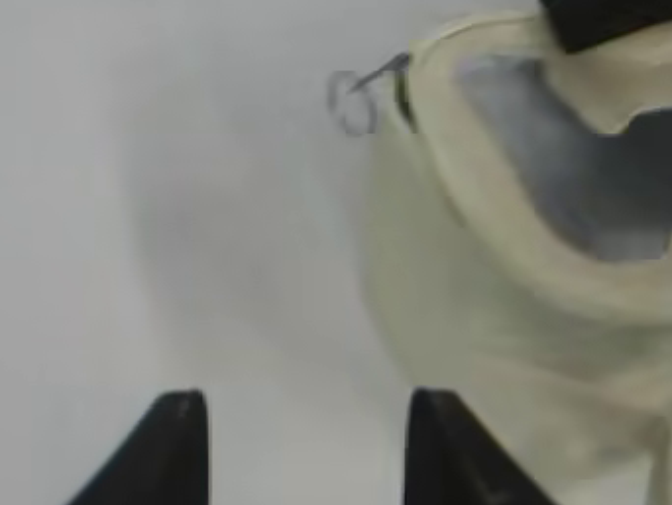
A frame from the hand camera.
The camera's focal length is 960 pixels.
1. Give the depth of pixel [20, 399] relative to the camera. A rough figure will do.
Roughly 41 cm.
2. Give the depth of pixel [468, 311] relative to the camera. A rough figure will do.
Roughly 33 cm.
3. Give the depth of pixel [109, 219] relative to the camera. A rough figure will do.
Roughly 48 cm.
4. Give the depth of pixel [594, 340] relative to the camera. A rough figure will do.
Roughly 29 cm.
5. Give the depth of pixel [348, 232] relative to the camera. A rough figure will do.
Roughly 48 cm.
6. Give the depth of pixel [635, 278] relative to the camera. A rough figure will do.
Roughly 27 cm.
